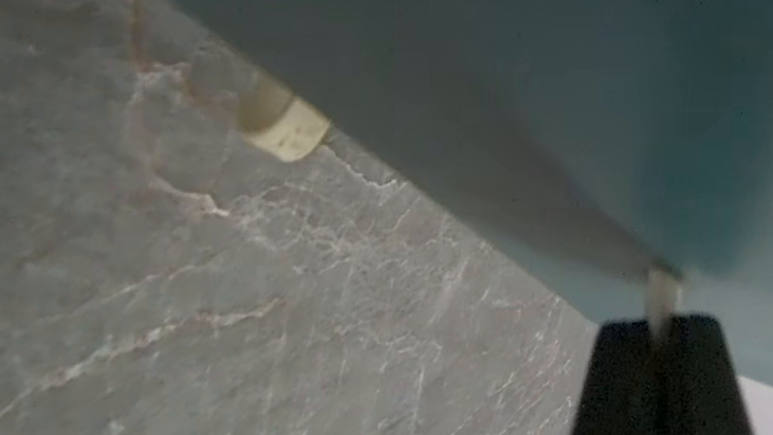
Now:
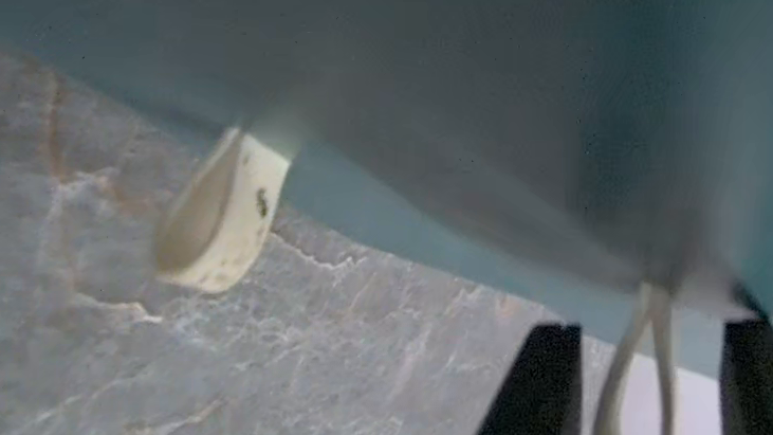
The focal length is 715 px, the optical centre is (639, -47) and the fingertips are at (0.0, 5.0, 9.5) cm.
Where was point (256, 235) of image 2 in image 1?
[315, 133]
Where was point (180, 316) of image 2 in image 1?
[244, 214]
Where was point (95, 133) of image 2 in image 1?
[171, 28]
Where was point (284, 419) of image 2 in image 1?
[336, 327]
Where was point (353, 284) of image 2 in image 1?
[397, 206]
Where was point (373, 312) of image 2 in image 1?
[416, 236]
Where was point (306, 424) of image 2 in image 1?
[355, 335]
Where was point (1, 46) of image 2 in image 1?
out of view
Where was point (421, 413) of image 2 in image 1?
[459, 341]
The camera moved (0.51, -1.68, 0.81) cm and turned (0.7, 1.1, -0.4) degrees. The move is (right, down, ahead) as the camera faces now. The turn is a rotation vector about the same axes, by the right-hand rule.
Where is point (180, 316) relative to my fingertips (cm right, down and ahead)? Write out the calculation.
In image 1: (244, 214)
Lens distortion: small
Without the rotation = (244, 214) rotated by (-0.7, -1.1, 0.4) degrees = (222, 224)
Disparity in y = 224 − 316 = -92 px
Pixels from centre = 224 − (-47) = 271 px
Depth = (focal length × move down − pixels from centre × move ahead) ÷ disparity = (715 × (-1.68) − 271 × 0.81) ÷ (-92) = (-1201.2 − 219.51) ÷ (-92) = -1420.71 ÷ (-92) = 15.4 cm
Right of the camera ≈ -9.9 cm
Down from the camera ≈ 7.4 cm
Offset = (right, down, depth) − fingertips = (-9.9, 7.4, 15.4) − (0.0, 5.0, 9.5) = (-9.9, 2.4, 5.9) cm
Is that point where the fingertips would close? no
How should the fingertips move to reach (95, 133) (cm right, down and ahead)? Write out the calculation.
In image 1: (171, 28)
Lens distortion: small
Without the rotation = (171, 28) rotated by (-0.7, -1.1, 0.4) degrees = (150, 35)
Disparity in y = 35 − 133 = -98 px
Pixels from centre = 35 − (-47) = 82 px
Depth = (focal length × move down − pixels from centre × move ahead) ÷ disparity = (715 × (-1.68) − 82 × 0.81) ÷ (-98) = (-1201.2 − 66.42) ÷ (-98) = -1267.62 ÷ (-98) = 12.9 cm
Right of the camera ≈ -9.8 cm
Down from the camera ≈ 3.1 cm
Offset = (right, down, depth) − fingertips = (-9.8, 3.1, 12.9) − (0.0, 5.0, 9.5) = (-9.8, -1.9, 3.4) cm
Is that point where the fingertips would close? no
